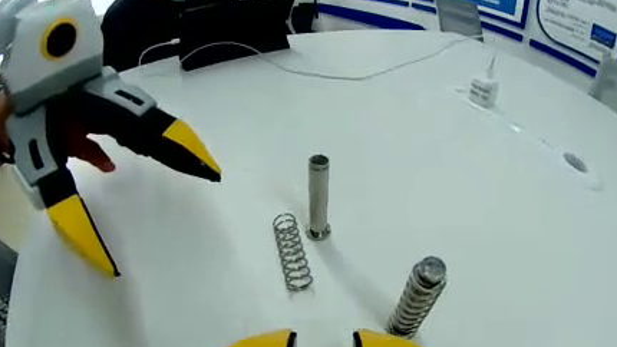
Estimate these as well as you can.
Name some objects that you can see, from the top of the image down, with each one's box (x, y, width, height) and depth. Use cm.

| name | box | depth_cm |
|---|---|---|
| small white bottle | [468, 53, 31, 56] | 37.0 |
| silver metal pin | [306, 155, 24, 86] | 19.2 |
| metal coil spring | [273, 214, 40, 77] | 17.2 |

